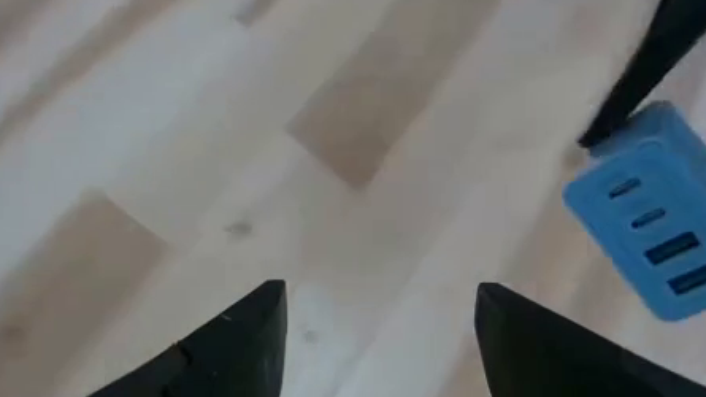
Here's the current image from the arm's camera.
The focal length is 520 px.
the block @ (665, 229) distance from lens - 0.129 metres
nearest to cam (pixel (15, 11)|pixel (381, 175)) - Pixel (15, 11)
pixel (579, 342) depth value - 0.077 metres
